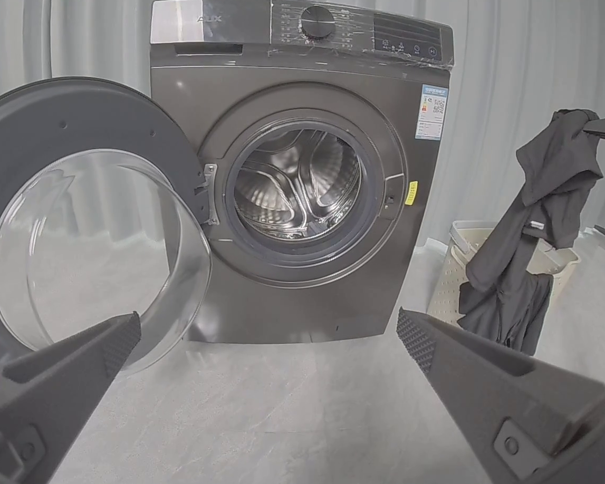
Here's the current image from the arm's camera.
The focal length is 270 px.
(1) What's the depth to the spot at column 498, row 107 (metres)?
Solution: 1.022 metres
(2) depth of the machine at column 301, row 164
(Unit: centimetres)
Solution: 79.3 centimetres
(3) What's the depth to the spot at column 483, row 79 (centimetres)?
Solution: 91.8 centimetres
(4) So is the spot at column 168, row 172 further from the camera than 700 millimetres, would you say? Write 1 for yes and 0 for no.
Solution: 0
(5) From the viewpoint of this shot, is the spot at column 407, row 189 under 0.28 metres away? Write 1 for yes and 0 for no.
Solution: 0
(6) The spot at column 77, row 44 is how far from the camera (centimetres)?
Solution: 62.4 centimetres
